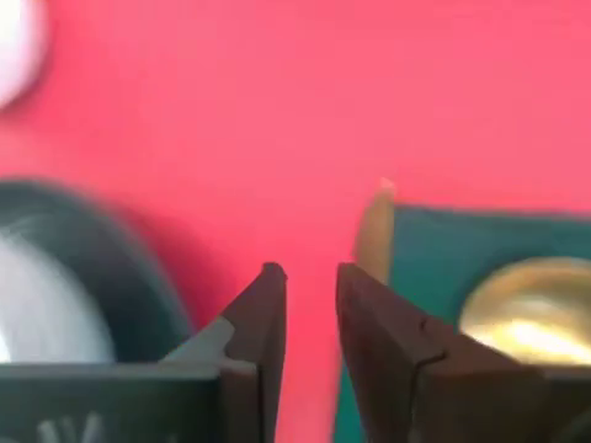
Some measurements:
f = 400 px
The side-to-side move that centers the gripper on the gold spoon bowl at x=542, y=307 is 76 millimetres to the right.
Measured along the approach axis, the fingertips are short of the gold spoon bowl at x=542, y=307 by 16 millimetres.
